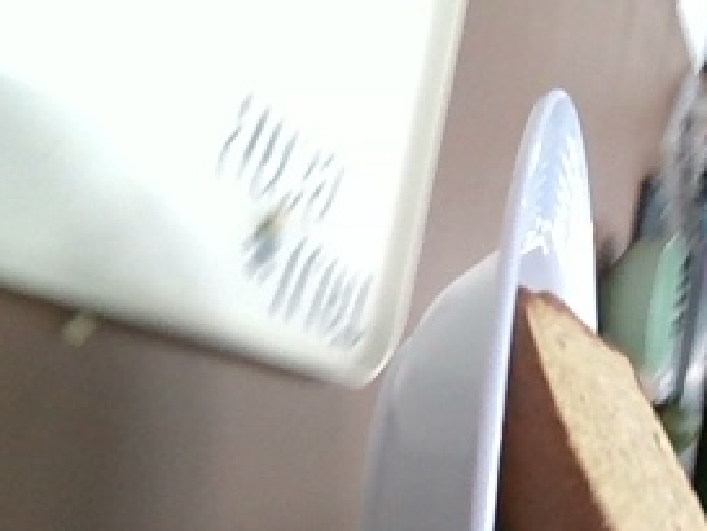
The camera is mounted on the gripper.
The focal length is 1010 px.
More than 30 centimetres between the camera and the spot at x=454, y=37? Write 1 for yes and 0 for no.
1
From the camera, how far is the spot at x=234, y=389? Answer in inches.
The camera is 14.4 inches from the spot at x=234, y=389.
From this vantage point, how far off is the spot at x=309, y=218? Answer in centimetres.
About 39.9 centimetres.
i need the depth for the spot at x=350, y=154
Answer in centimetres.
Its depth is about 42.7 centimetres.
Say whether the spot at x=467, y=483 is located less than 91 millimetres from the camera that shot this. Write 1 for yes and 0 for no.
0
